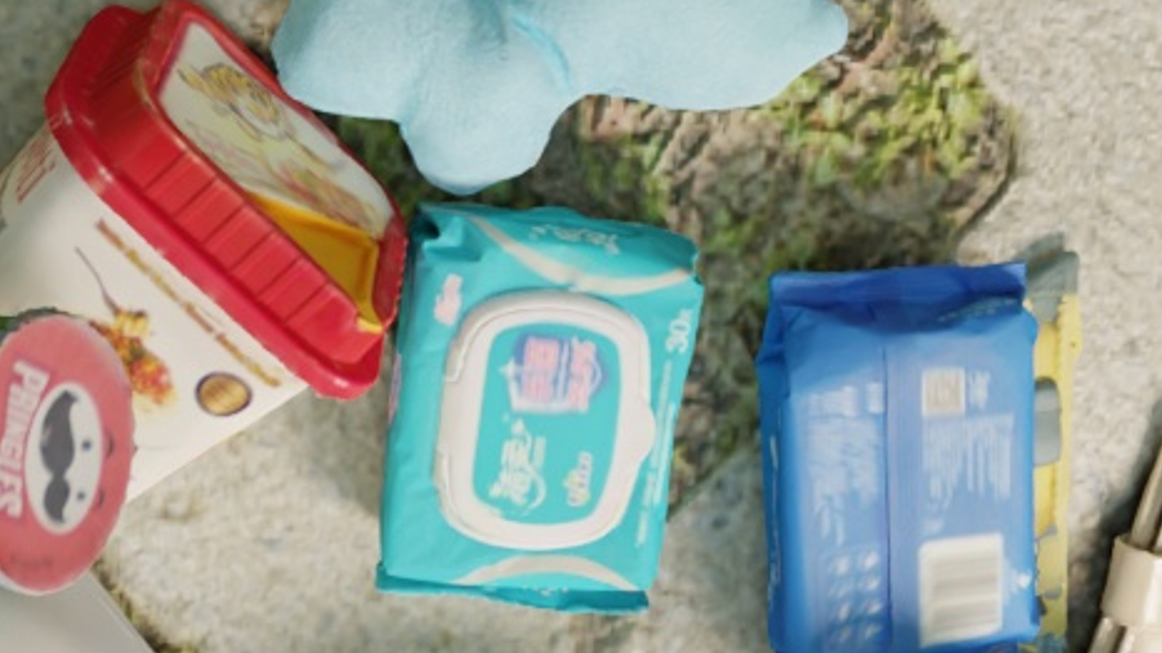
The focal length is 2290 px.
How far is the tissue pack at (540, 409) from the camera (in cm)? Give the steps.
Opposite edges: (566, 209), (511, 604)
True size ≈ 12.8 cm
Size in pixels = sqrt((566 - 511)^2 + (604 - 209)^2) = 399 px
Depth = focal length * true size / size in pixels = 2290 * 12.8 / 399 = 73.5 cm
